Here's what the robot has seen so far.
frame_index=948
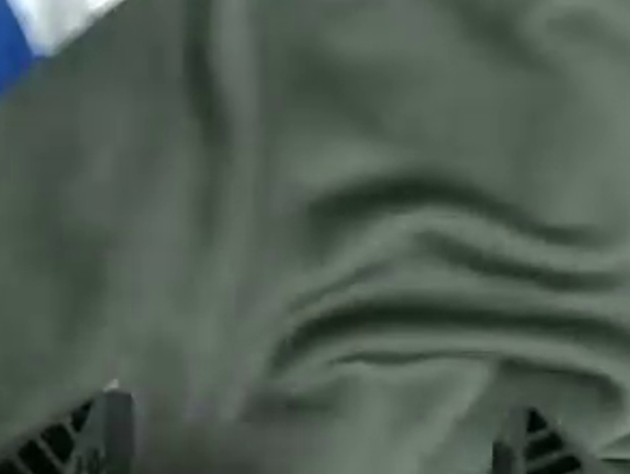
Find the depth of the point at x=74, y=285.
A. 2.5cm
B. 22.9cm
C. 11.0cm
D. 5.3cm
B
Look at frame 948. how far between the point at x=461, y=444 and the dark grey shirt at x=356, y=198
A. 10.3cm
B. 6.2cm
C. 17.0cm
B
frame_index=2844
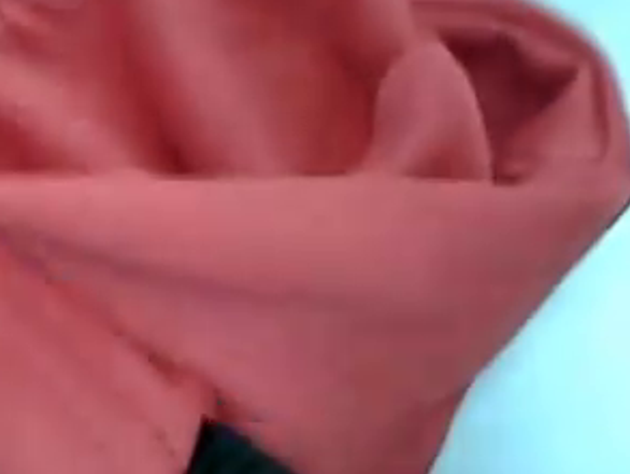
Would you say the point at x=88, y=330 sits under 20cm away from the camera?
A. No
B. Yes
B
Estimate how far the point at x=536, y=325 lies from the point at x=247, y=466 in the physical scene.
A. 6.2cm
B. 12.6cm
A
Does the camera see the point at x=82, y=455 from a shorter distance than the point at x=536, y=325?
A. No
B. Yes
B
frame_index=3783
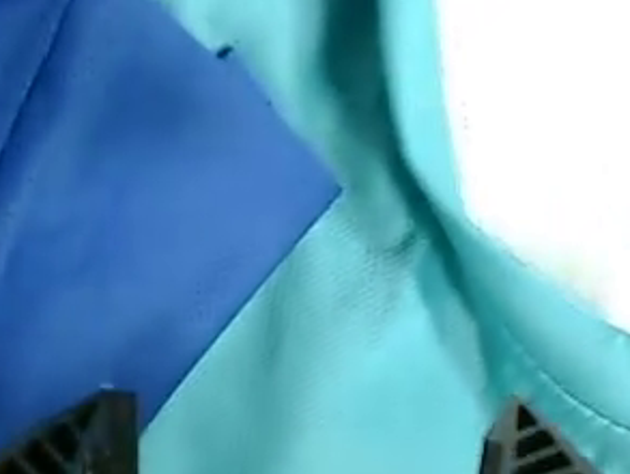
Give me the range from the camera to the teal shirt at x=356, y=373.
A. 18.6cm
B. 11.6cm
A
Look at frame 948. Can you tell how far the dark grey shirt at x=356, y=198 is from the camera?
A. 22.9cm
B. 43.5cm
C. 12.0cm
A
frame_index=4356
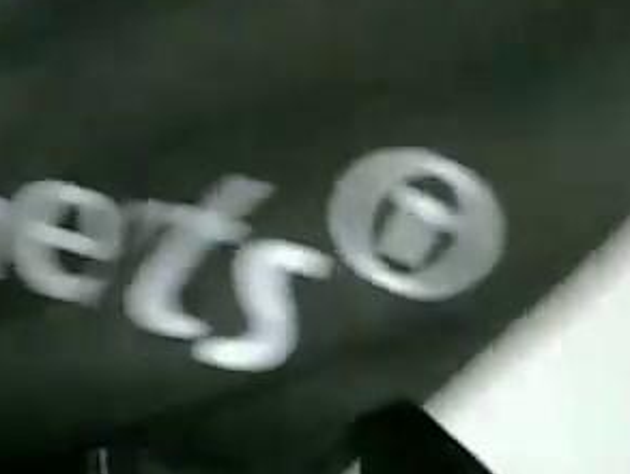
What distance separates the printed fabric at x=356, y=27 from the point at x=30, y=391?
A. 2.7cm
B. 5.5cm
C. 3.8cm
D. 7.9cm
B
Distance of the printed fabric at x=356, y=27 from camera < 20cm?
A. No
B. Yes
B
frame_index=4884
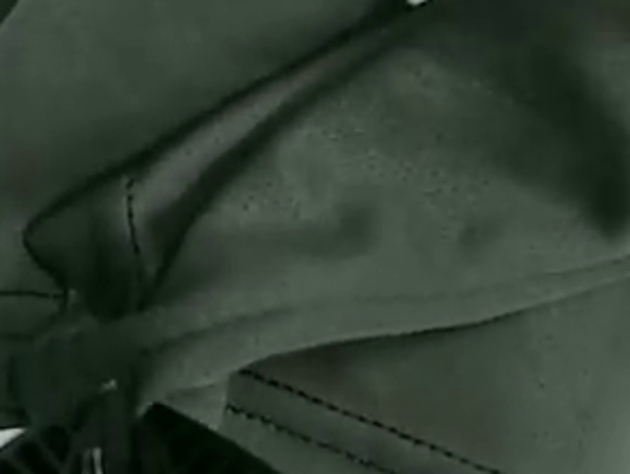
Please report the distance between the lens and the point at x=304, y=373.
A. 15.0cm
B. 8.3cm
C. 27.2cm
A
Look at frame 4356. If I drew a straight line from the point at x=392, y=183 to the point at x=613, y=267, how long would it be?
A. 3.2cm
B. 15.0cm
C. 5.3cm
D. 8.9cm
A
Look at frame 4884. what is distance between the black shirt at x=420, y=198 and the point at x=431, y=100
1.3cm
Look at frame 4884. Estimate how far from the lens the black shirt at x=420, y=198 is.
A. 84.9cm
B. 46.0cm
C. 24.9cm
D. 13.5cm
D
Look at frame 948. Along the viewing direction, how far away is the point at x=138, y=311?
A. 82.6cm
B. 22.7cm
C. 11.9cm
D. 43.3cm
B
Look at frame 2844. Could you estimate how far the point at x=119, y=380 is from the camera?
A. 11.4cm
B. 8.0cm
A
